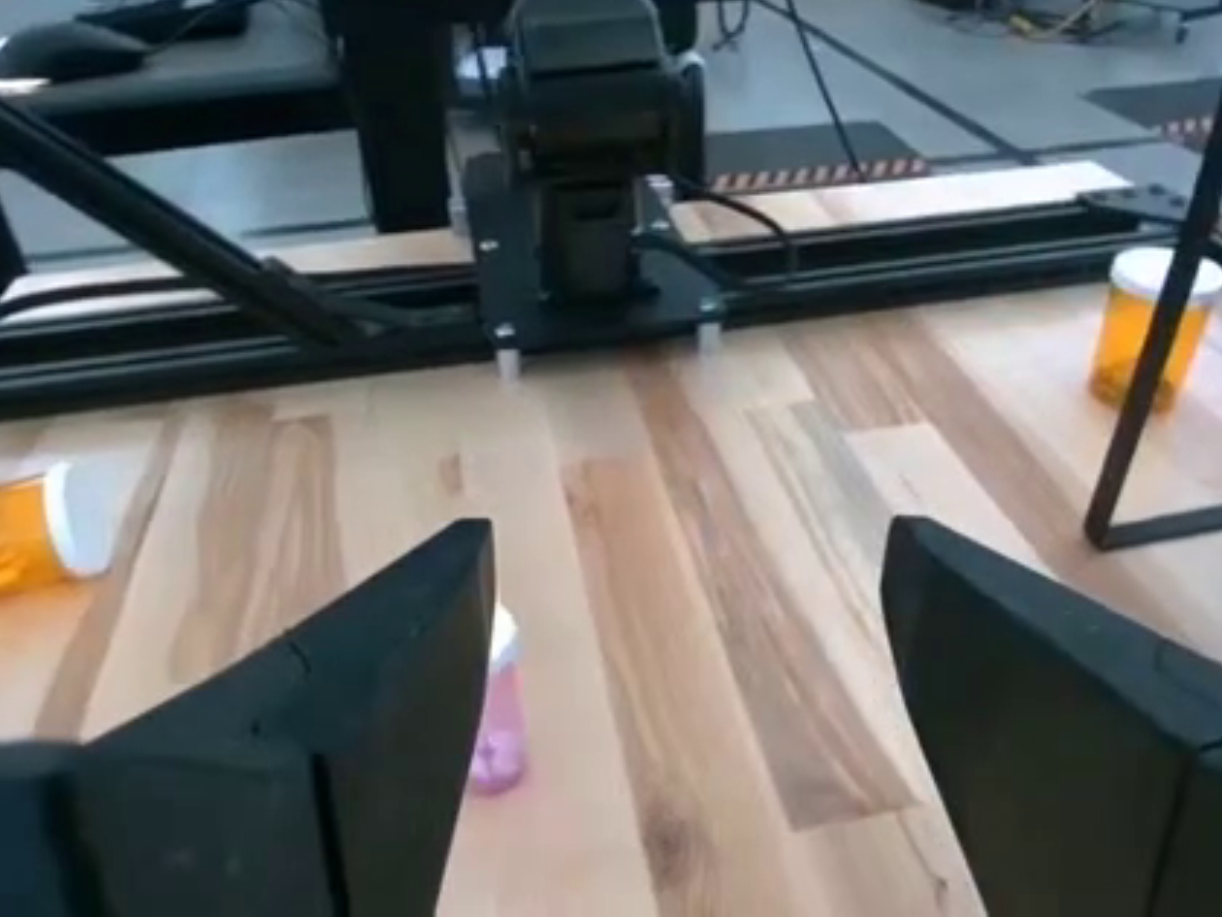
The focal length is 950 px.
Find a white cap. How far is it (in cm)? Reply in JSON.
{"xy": [80, 493], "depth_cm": 37.1}
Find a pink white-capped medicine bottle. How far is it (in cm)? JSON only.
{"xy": [498, 761], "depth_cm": 28.4}
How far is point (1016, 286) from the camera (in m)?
0.540
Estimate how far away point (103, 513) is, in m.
0.398
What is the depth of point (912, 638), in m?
0.097
